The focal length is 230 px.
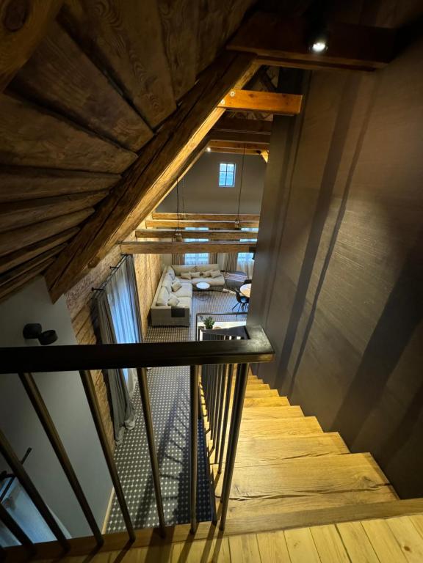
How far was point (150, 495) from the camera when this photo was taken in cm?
289

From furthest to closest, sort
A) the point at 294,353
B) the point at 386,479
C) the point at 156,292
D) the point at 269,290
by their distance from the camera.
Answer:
the point at 156,292
the point at 269,290
the point at 294,353
the point at 386,479

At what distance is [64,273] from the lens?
1.84m

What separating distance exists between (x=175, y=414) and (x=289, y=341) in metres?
2.58

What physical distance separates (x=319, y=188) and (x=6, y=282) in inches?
86.4

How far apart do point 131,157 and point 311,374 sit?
2125 millimetres

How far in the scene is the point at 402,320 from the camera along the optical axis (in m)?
1.19

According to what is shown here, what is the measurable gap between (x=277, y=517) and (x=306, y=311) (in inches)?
57.3

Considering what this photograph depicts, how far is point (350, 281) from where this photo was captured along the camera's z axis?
5.09ft

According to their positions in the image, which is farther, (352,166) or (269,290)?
(269,290)

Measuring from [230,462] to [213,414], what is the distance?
2.57 ft

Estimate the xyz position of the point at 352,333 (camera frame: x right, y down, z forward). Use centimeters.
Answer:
(93, 35, 154)

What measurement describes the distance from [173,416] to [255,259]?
9.55 feet

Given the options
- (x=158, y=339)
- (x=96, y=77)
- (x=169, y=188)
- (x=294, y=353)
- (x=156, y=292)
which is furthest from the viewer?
(x=156, y=292)

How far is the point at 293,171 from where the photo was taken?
2.30 metres

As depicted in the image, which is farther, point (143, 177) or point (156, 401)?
point (156, 401)

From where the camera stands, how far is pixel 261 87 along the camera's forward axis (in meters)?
3.38

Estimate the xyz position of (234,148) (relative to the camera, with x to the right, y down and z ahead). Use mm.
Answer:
(479, -2759, 4812)

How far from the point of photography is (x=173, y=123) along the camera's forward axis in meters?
1.27

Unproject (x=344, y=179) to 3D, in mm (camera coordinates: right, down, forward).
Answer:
(900, -690, 1578)

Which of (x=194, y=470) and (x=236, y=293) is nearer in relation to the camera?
(x=194, y=470)

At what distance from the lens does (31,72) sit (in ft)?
1.55

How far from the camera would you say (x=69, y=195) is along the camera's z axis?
1.05m
